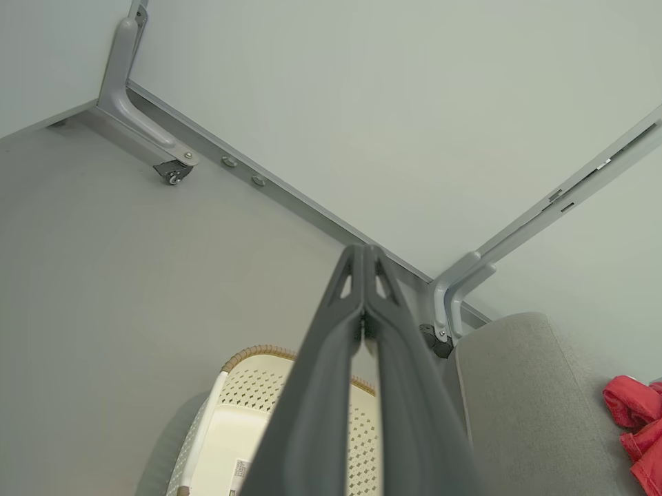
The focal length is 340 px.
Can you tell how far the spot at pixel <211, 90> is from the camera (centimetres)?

approx. 73.5 cm

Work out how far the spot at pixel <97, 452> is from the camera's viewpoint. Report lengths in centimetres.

approx. 41.8 cm

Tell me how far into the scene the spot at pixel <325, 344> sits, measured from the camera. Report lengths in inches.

approx. 2.9 in

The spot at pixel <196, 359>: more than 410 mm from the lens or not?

yes

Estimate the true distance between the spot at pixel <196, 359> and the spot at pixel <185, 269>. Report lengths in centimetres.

approx. 17.1 cm

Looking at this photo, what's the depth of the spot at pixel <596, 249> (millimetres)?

approx. 856 mm

